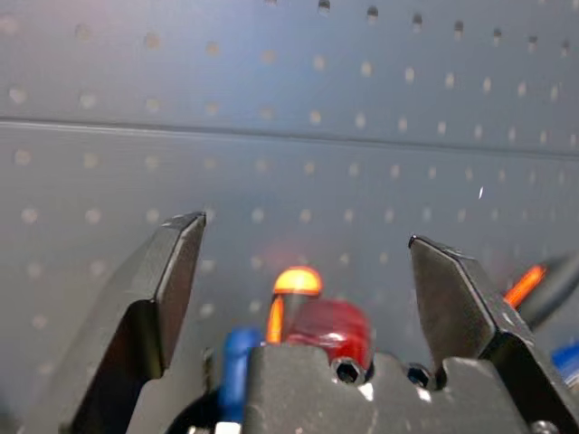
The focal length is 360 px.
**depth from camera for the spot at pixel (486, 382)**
6.6 cm

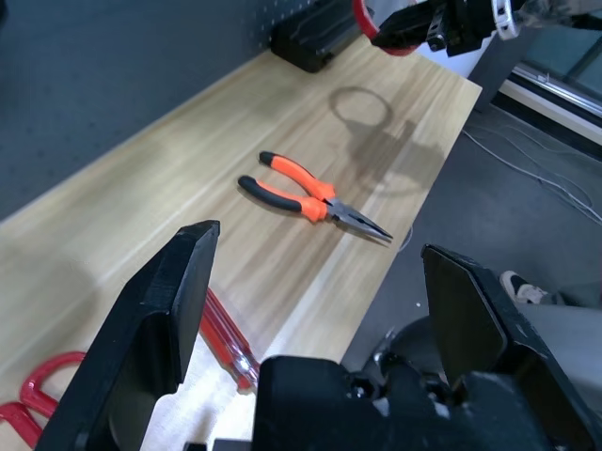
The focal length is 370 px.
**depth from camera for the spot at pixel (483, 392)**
6.3 cm

